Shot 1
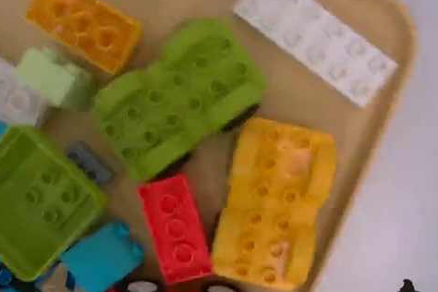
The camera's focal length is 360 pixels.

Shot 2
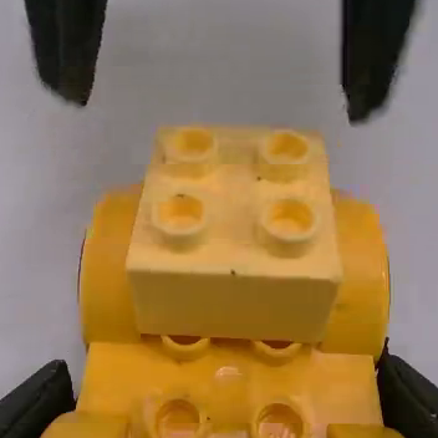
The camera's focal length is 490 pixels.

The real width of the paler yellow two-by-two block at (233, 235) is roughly 3.2 cm.
